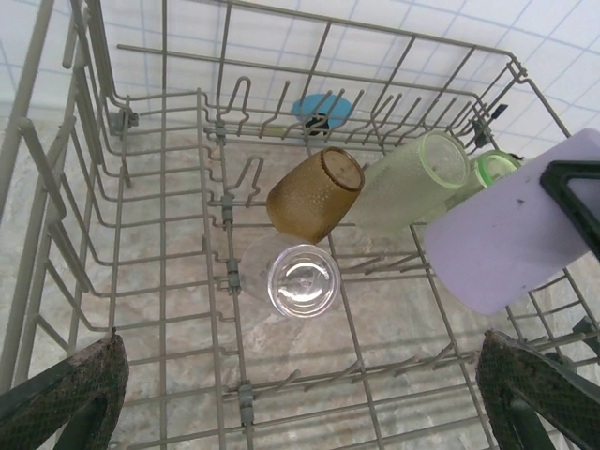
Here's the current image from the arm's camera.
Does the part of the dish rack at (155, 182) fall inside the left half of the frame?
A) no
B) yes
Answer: B
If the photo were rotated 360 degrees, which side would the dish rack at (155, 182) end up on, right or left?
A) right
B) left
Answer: B
